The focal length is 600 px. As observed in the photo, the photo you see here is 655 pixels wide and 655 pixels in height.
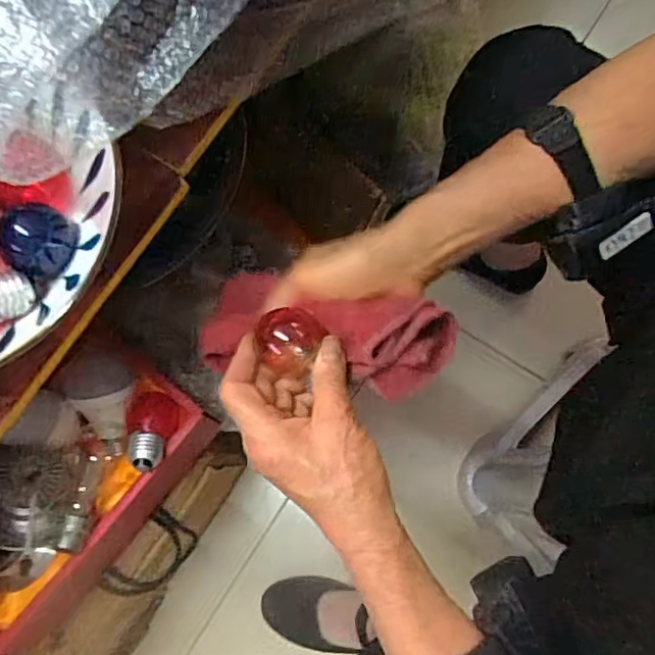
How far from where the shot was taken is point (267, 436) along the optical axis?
0.338 meters

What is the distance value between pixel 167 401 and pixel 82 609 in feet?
0.756

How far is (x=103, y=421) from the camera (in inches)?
20.01

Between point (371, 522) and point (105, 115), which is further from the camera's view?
point (371, 522)

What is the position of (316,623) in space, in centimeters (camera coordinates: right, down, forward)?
(-1.4, 37.5, 76.0)

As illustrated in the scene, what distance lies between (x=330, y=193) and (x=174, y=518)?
1.520 feet

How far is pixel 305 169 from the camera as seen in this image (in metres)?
0.782

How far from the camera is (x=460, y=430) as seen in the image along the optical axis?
0.891 meters

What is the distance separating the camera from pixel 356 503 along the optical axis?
1.075 feet

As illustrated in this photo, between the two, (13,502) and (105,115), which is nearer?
(105,115)

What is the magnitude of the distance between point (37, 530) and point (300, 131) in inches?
20.37

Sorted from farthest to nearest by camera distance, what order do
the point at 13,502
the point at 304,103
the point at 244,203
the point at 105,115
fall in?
the point at 244,203, the point at 304,103, the point at 13,502, the point at 105,115

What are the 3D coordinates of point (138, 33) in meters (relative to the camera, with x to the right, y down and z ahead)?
(-0.085, -0.133, 0.271)

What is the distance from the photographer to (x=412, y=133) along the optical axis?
2.538 ft

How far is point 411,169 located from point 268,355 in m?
0.523

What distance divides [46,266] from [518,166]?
0.283 metres

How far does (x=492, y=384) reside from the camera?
86.7cm

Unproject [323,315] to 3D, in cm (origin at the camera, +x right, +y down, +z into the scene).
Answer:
(-0.2, -0.7, 37.3)

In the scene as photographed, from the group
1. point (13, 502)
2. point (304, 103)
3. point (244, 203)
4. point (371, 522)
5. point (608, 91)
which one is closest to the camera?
point (371, 522)

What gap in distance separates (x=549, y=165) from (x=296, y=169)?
1.507 ft

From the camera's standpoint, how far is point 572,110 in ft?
1.202

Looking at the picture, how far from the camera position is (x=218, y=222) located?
794 millimetres

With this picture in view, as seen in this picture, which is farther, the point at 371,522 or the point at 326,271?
the point at 326,271
